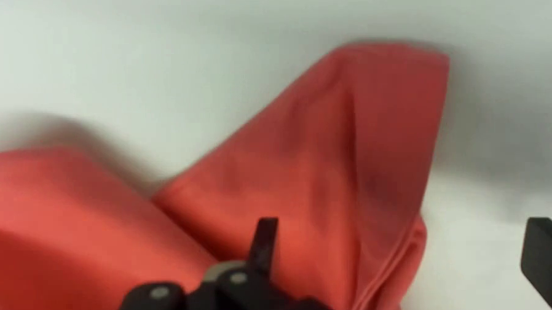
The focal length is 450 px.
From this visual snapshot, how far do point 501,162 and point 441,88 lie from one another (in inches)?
1.60

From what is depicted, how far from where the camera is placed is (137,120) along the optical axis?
17.8 cm

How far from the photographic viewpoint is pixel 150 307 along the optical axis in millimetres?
103

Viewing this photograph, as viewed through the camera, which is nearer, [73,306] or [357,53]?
[357,53]

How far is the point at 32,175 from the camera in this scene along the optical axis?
0.18m

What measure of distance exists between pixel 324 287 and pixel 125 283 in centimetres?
8.1

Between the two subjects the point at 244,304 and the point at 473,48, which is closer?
the point at 244,304

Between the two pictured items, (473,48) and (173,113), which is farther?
(173,113)

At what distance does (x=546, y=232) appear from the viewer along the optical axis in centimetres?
13.6

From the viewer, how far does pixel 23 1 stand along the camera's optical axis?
166 millimetres

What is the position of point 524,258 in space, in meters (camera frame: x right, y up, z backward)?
(0.087, -0.036, -0.151)

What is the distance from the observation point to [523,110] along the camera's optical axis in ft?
0.51

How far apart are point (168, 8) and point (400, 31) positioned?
0.08 meters

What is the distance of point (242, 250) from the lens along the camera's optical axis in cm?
18.8

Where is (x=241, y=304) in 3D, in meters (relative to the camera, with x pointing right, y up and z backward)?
(-0.008, -0.035, -0.104)

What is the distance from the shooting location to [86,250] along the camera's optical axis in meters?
0.18

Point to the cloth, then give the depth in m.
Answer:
(308, 158), 0.170 m

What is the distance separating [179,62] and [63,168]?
63 millimetres
